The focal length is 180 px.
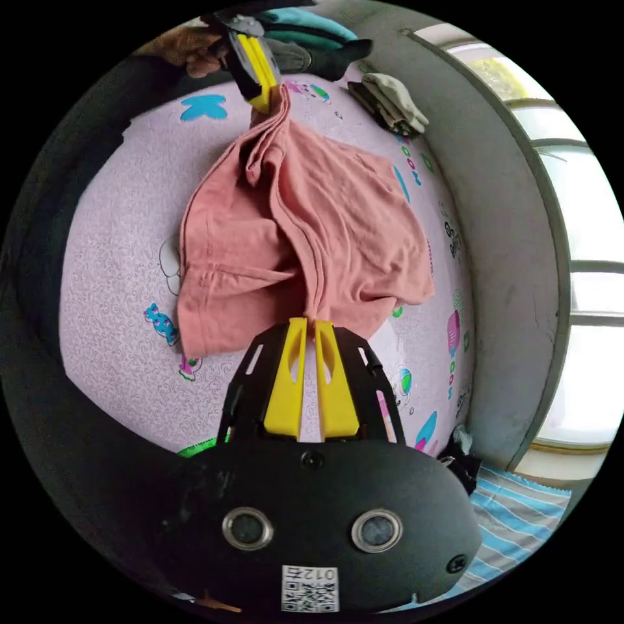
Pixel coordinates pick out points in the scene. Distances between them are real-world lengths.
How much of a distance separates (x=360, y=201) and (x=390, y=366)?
0.387m

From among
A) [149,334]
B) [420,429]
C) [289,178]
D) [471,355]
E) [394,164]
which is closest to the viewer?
[149,334]

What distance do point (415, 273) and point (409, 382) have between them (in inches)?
12.51

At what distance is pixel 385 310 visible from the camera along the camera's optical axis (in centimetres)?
33.7

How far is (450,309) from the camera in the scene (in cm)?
62.3

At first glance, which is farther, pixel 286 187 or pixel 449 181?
pixel 449 181

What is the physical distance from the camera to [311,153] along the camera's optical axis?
0.255m

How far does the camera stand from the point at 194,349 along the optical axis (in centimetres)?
21.0

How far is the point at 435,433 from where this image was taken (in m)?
0.669

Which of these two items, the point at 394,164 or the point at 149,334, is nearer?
the point at 149,334

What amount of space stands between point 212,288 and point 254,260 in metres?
0.068

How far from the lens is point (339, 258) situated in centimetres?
30.9

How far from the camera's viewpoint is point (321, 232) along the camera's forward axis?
0.271 meters

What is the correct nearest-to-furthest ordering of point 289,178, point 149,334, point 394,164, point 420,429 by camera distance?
point 149,334 < point 289,178 < point 394,164 < point 420,429

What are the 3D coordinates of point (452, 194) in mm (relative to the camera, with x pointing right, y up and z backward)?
(793, 690, -692)

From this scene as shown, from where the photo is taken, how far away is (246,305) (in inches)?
9.66

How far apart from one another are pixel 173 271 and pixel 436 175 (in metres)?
1.137

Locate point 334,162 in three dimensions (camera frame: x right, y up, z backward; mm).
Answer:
(47, 298, -274)

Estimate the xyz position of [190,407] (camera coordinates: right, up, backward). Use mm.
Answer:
(-178, -133, -217)

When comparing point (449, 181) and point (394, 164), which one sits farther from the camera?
point (449, 181)

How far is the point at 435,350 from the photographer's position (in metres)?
0.563

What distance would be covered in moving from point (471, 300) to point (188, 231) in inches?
48.43

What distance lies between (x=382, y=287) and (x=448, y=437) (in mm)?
1225
